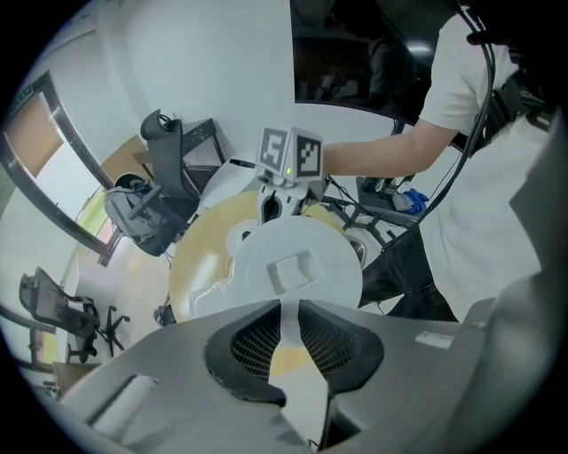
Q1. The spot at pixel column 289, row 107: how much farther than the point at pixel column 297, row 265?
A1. 62 centimetres

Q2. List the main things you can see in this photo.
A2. office chairs, a backpack, a round table, a person, a large dark screen, grippers

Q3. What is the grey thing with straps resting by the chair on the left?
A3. a backpack

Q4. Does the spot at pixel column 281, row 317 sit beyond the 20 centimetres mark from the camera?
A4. nope

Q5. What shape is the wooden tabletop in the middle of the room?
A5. The tabletop is round.

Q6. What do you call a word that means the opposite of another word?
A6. an antonym

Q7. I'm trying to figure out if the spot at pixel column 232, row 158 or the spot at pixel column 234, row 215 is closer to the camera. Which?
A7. the spot at pixel column 234, row 215

